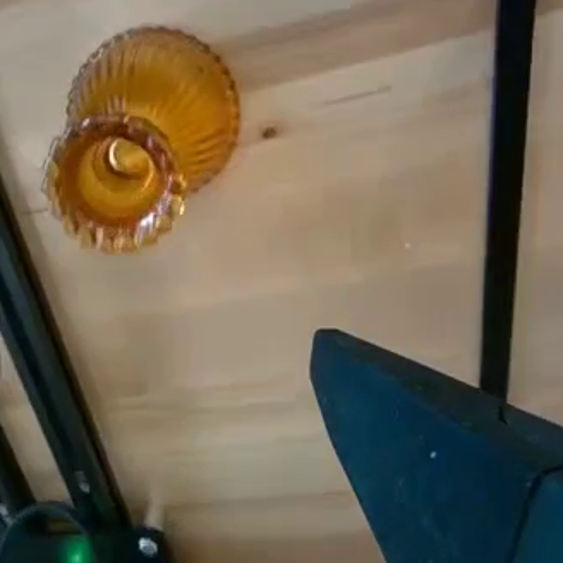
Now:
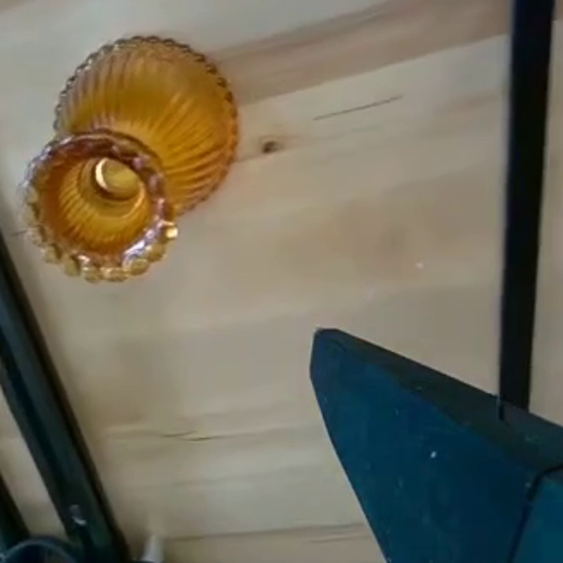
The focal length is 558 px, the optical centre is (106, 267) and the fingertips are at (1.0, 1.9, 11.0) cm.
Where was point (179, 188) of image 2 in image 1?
[186, 168]
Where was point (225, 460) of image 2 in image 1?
[224, 432]
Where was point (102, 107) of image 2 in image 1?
[114, 92]
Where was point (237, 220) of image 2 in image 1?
[239, 201]
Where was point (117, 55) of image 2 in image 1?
[128, 44]
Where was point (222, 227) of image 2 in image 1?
[224, 207]
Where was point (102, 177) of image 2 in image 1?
[115, 157]
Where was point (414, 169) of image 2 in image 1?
[405, 154]
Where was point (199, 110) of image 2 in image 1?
[204, 97]
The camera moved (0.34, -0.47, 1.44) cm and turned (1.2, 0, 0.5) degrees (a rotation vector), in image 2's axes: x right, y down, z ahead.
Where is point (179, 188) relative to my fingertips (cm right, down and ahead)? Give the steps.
In image 1: (186, 168)
Lens distortion: small
With the camera's turn undone = (186, 168) rotated by (-1.2, 0, -0.5) degrees = (185, 179)
Disparity in y = 179 - 188 = -9 px, too small to triangulate
Depth by eye ≈ 15.9 cm
Right of the camera = (x - centre x) * depth / focal length = (179 - 106) * 15.9 / 558 = 2.1 cm
Down from the camera = (y - centre y) * depth / focal length = (188 - 267) * 15.9 / 558 = -2.3 cm
From the fingertips = (right, down, depth) - fingertips = (2.1, -2.3, 15.9) - (1.0, 1.9, 11.0) = (1.1, -4.2, 4.9) cm
Is that point where the fingertips would close? no
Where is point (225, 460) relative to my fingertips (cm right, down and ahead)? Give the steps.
In image 1: (224, 432)
Lens distortion: small, but the parallax is too slight for a reliable depth
Depth by eye ≈ 27.2 cm
Right of the camera = (x - centre x) * depth / focal length = (225 - 106) * 27.2 / 558 = 5.8 cm
Down from the camera = (y - centre y) * depth / focal length = (460 - 267) * 27.2 / 558 = 9.4 cm
From the fingertips = (right, down, depth) - fingertips = (5.8, 9.4, 27.2) - (1.0, 1.9, 11.0) = (4.8, 7.5, 16.2) cm
Is that point where the fingertips would close? no
